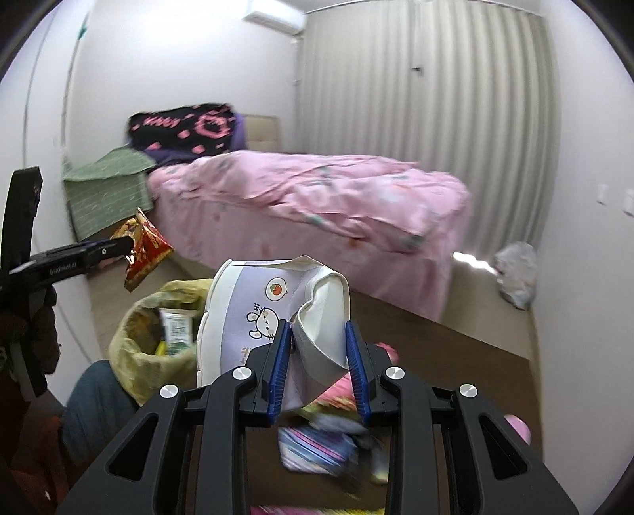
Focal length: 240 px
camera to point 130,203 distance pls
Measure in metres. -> 1.226 metres.
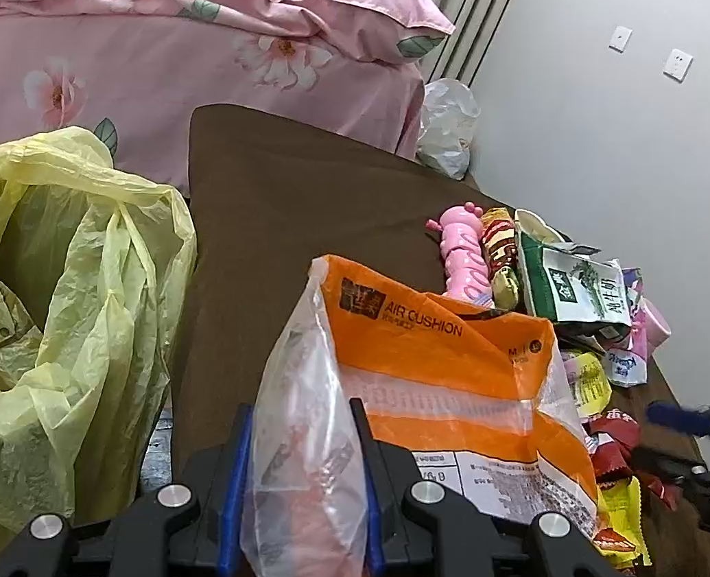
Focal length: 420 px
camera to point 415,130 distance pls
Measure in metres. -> 0.561 metres.
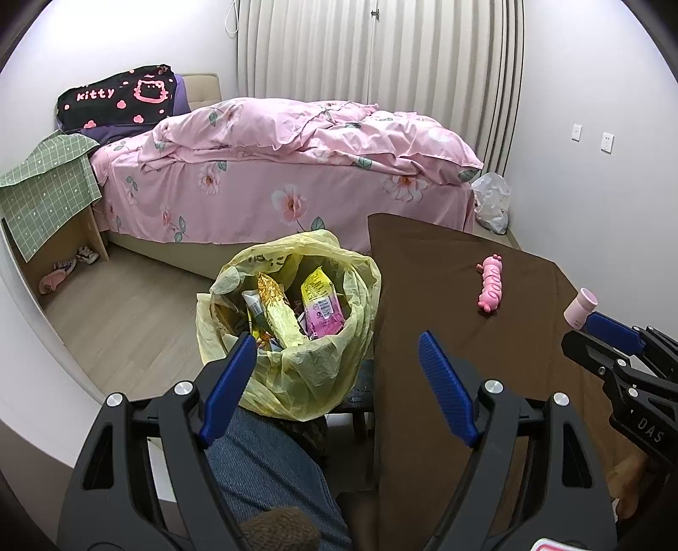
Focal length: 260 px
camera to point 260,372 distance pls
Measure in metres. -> 0.272 metres.
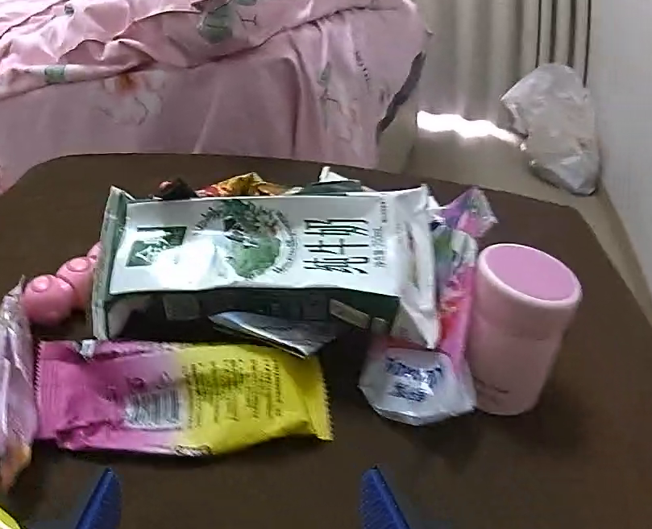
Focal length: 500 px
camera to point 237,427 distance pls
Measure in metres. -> 0.186 metres.
